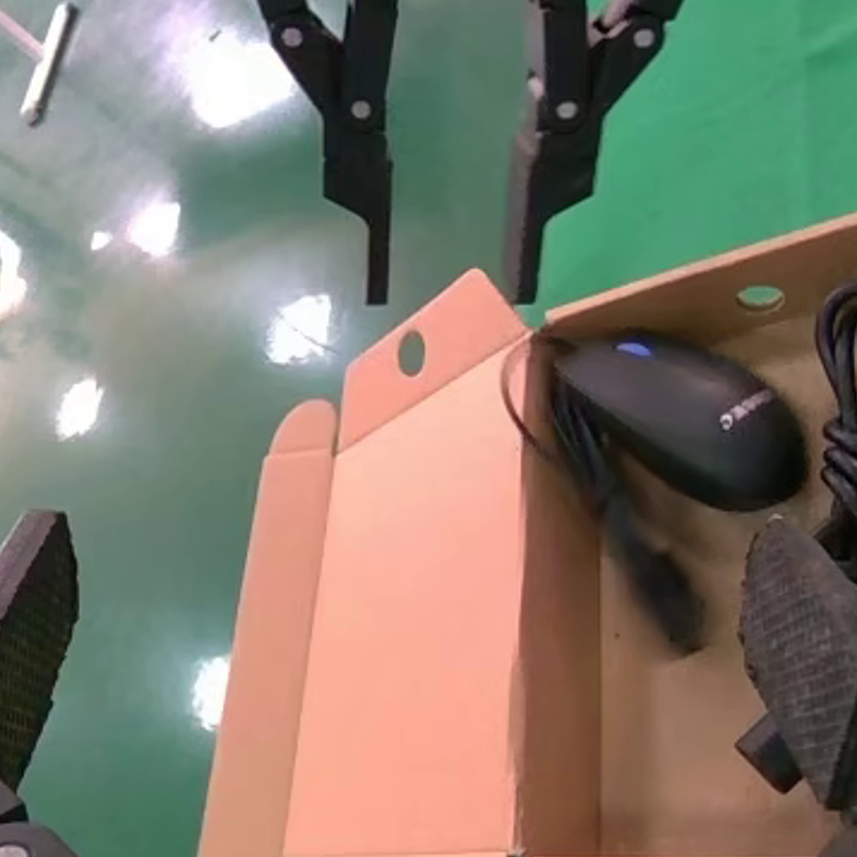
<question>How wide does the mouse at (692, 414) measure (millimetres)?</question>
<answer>roughly 54 millimetres</answer>
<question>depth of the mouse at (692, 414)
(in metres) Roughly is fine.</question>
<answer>Close to 0.41 metres.</answer>
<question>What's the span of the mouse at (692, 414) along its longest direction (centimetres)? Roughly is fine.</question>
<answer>About 11 centimetres, I think.</answer>
